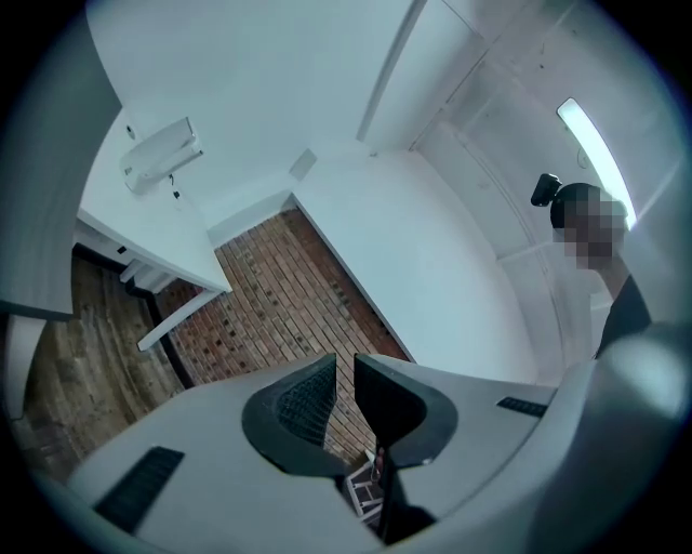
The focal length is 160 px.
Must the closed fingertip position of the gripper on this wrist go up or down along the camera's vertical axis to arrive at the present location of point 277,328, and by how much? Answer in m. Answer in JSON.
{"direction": "down", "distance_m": 0.281}

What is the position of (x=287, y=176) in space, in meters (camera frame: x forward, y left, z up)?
(1.035, 0.412, 0.706)

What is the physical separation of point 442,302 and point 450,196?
3.951 feet

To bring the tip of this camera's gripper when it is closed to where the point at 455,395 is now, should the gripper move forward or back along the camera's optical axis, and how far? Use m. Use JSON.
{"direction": "back", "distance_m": 0.057}

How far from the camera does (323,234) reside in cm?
105.1

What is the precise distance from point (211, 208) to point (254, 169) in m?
0.38

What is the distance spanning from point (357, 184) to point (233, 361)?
1.55 meters

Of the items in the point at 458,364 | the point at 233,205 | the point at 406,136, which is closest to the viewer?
the point at 233,205

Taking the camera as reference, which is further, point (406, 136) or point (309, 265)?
point (406, 136)

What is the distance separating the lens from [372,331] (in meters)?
1.11

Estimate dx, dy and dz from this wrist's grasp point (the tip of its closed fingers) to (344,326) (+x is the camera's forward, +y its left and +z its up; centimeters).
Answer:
(95.9, 1.0, -28.9)

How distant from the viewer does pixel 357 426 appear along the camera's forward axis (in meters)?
0.90

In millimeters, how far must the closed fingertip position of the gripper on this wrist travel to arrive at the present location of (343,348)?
1016

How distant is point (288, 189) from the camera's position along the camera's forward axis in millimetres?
1037

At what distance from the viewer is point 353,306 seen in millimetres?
1119

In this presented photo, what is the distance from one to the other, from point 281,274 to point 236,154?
776 millimetres

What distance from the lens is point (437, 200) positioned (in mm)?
1426

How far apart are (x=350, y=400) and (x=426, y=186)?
1.98 metres

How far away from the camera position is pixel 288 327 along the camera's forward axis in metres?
0.98

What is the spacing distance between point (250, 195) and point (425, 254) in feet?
4.39

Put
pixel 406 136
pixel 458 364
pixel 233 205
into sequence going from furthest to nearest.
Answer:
pixel 406 136, pixel 458 364, pixel 233 205

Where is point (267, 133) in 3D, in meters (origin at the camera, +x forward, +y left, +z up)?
(0.685, 0.425, 0.783)

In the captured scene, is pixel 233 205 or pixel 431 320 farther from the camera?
pixel 431 320

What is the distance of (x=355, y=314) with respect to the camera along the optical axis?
1108mm

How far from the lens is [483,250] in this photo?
1.44m

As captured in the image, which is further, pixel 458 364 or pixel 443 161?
pixel 443 161

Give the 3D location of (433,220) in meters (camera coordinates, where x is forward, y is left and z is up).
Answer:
(1.329, -0.795, 0.497)
